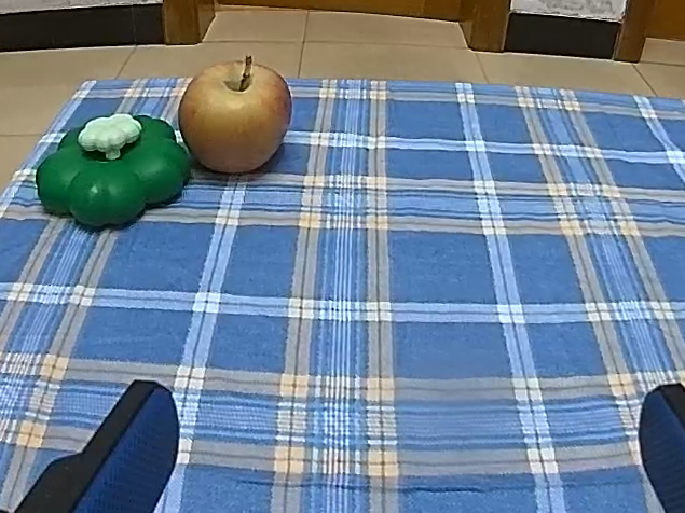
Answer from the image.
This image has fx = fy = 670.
the apple aperture needed ... 3 in.
foreground pick, the apple vs the desk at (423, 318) ... The desk.
the green lobed toy distance from viewpoint ... 14 in.
